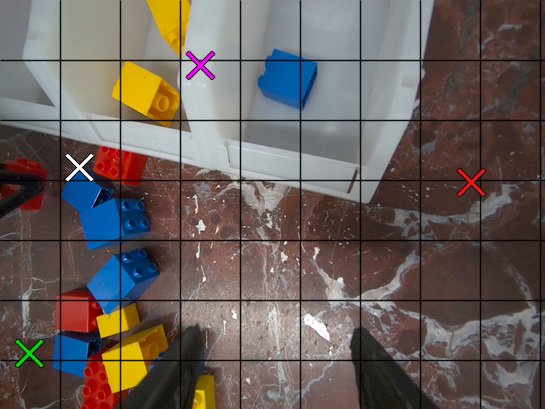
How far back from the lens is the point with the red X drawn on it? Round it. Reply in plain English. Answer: Somewhere near 7 inches.
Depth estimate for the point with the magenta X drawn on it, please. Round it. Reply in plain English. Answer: About 5 inches.
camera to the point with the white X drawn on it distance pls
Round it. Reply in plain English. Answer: It's about 10 inches away.
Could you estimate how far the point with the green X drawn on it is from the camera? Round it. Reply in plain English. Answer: 10 inches.
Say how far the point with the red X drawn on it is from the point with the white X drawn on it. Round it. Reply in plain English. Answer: Looks like 14 inches.
